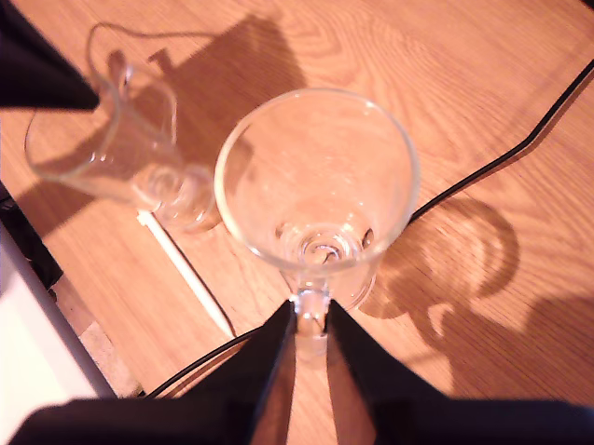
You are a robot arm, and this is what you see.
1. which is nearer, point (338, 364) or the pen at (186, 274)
Point (338, 364), by the look of it.
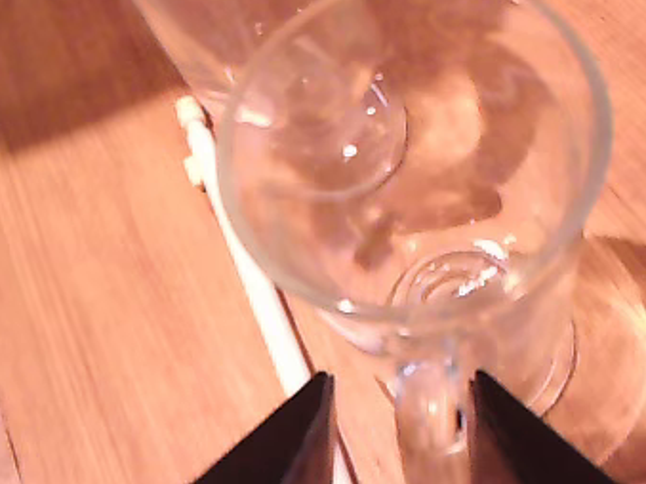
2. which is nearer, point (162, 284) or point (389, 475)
Point (389, 475), by the look of it.
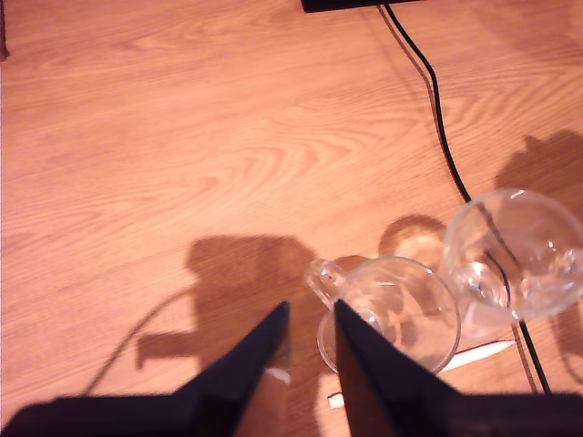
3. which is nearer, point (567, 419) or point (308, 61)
Point (567, 419), by the look of it.
